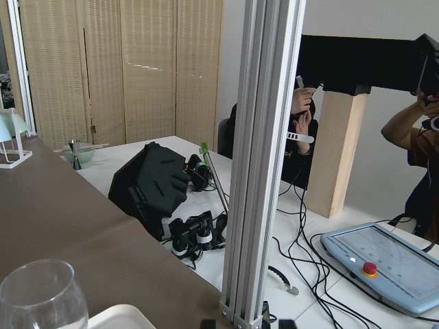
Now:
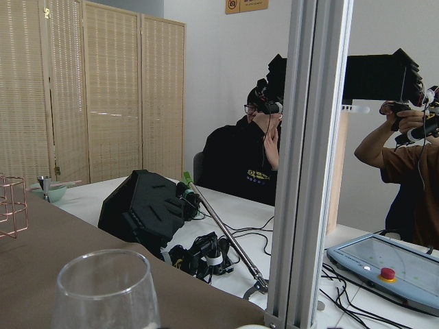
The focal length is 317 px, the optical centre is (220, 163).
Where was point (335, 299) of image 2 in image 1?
[312, 286]
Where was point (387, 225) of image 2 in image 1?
[406, 209]
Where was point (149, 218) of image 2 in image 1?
[152, 193]
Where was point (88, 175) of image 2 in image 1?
[123, 132]
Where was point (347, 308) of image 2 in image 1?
[321, 296]
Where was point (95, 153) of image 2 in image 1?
[130, 112]
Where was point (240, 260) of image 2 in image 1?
hidden
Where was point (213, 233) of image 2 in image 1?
[208, 212]
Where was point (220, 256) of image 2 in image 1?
[210, 235]
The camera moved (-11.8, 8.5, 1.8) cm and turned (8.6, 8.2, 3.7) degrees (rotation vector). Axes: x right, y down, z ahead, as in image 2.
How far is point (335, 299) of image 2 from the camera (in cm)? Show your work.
In image 1: (312, 286)
Lens distortion: small
Without the rotation = (312, 286) rotated by (-8.6, -8.2, -3.7) degrees = (279, 334)
Parallax in x = 279 - 335 = -56 px
Pixels from centre = 279 - 220 = 59 px
Depth = (focal length · move right - pixels from centre · move ahead) / parallax = (317 · (-11.8) - 59 · 1.8) / (-56) = (-3740.6 - 106.2) / (-56) = -3846.8 / (-56) = 68.7 cm
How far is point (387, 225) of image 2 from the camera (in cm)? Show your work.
In image 1: (406, 209)
Lens distortion: small
Without the rotation = (406, 209) rotated by (-8.6, -8.2, -3.7) degrees = (358, 244)
Parallax in x = 358 - 387 = -29 px
Pixels from centre = 358 - 220 = 138 px
Depth = (focal length · move right - pixels from centre · move ahead) / parallax = (317 · (-11.8) - 138 · 1.8) / (-29) = (-3740.6 - 248.4) / (-29) = -3989 / (-29) = 137.6 cm
